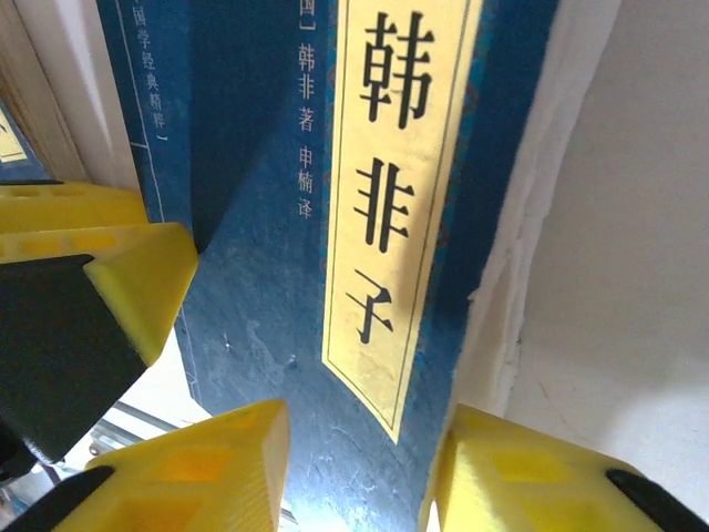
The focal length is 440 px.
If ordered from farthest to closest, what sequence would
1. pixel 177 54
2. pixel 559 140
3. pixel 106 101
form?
pixel 106 101 → pixel 177 54 → pixel 559 140

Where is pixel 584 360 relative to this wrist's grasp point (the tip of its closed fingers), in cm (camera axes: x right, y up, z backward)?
(5.2, 1.2, -0.5)

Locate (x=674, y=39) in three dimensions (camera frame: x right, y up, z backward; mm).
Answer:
(51, 35, -68)

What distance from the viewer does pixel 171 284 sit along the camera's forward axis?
12.5 cm

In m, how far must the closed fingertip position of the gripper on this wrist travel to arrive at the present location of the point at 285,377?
0.049

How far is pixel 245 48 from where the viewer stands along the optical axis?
0.092 meters

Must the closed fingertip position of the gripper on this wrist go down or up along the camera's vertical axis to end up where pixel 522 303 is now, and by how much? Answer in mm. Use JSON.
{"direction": "up", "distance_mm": 25}

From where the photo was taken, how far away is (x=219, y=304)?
0.474ft

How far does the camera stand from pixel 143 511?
6.0 cm

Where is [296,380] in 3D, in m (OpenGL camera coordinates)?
(-0.017, -0.036, -0.134)

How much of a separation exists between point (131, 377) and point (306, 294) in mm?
53

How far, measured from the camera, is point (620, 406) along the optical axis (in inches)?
3.90

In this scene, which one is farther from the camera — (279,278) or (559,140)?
(279,278)

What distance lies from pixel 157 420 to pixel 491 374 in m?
0.211

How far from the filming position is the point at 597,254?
3.44 inches

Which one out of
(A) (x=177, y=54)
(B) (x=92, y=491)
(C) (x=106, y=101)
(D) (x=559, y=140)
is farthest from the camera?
(C) (x=106, y=101)

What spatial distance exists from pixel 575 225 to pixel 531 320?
0.084 ft

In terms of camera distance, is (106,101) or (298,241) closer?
(298,241)

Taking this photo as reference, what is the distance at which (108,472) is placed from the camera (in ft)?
0.205

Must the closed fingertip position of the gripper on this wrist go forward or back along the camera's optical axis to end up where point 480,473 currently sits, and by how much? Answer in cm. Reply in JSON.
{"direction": "back", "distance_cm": 3.1}

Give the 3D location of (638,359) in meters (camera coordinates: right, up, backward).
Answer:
(0.062, -0.020, -0.092)

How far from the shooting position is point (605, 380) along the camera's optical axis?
0.098 m

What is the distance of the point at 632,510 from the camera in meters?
0.055

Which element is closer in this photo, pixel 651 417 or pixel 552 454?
pixel 552 454

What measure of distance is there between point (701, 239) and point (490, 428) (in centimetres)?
5.1
